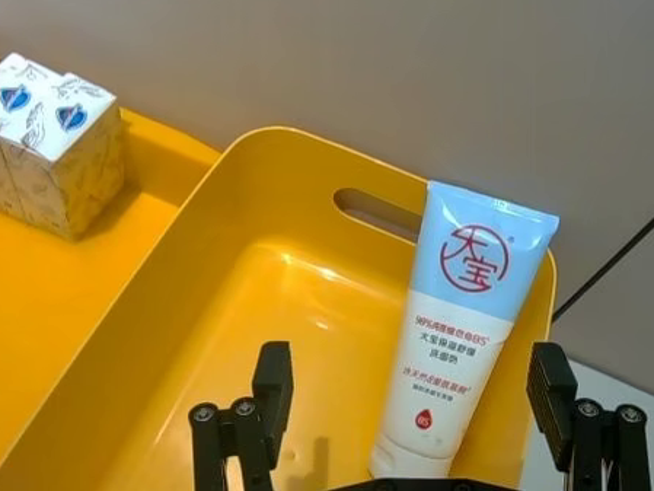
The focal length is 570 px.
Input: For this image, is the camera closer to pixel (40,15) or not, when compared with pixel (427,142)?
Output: no
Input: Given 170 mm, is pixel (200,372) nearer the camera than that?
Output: no
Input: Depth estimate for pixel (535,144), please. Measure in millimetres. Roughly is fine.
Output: Depth: 283 mm.
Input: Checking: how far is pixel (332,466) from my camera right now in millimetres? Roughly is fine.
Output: I'd say 360 mm.
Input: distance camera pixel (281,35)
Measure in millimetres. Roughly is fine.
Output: Maybe 300 mm.
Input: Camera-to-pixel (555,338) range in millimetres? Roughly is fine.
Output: Depth: 409 mm.
